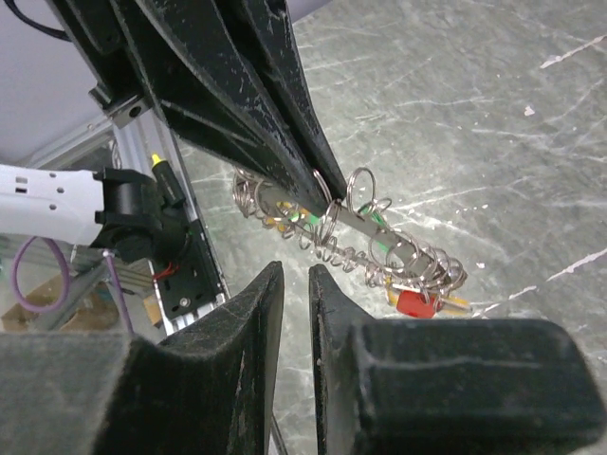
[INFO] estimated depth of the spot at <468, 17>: 51.5 cm.
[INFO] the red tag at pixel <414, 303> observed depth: 18.9 cm.
